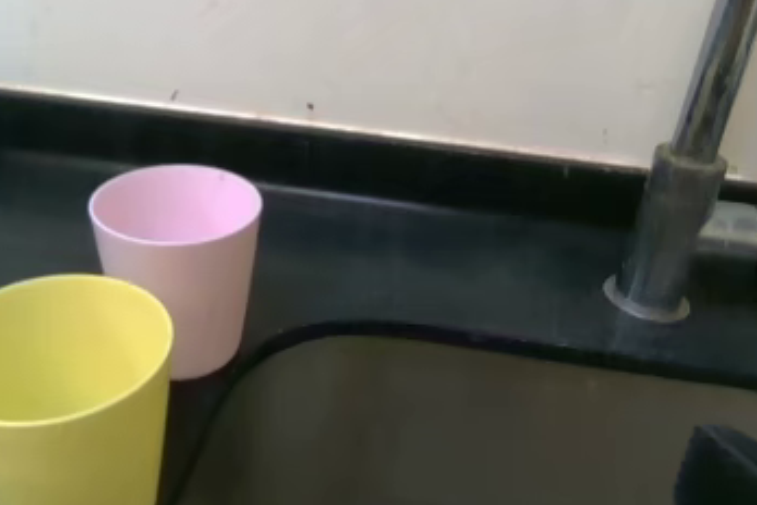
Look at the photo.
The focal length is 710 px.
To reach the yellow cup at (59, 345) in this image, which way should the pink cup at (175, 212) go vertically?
down
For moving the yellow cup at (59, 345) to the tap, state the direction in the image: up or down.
up
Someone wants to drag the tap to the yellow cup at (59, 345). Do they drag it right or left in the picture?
left
